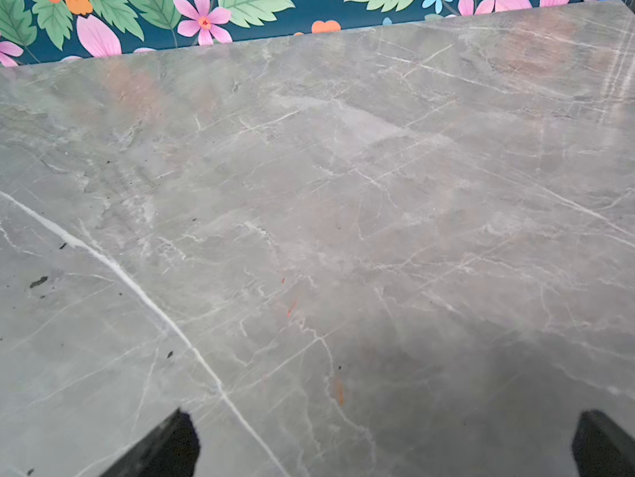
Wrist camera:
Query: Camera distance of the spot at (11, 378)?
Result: Estimated at 23.0 cm.
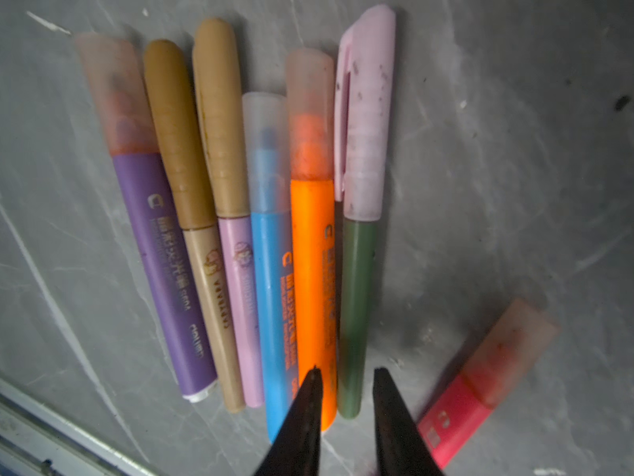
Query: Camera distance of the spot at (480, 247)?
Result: Estimated at 9.1 cm.
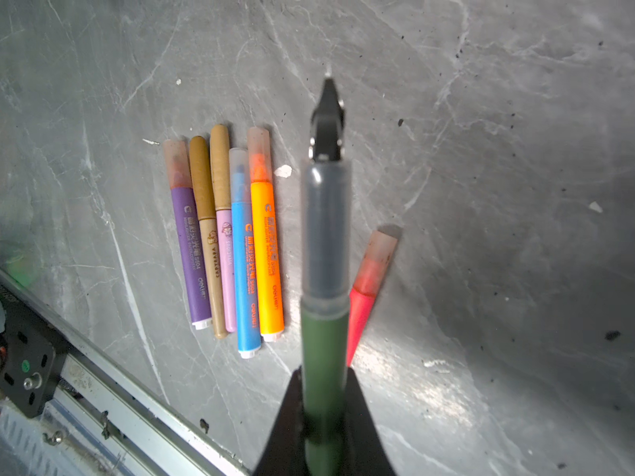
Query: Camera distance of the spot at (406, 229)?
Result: Estimated at 16.2 cm.
